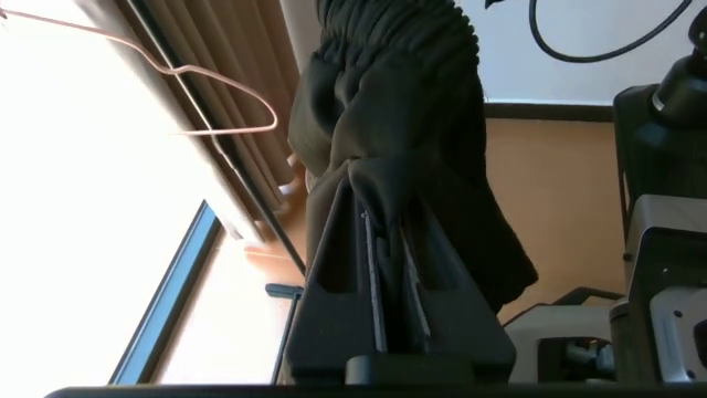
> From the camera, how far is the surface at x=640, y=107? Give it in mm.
532 mm
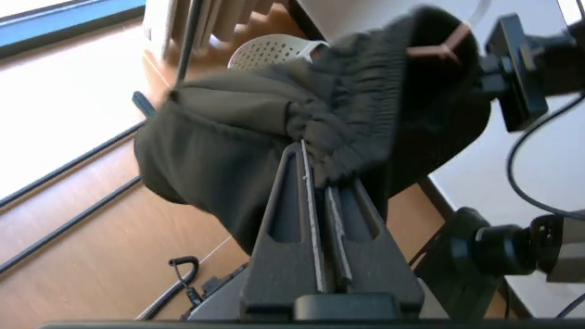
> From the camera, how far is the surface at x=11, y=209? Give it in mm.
882 mm
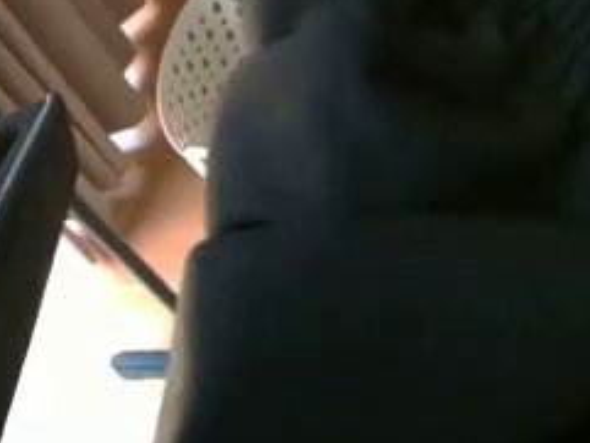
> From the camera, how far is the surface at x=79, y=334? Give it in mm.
1375 mm
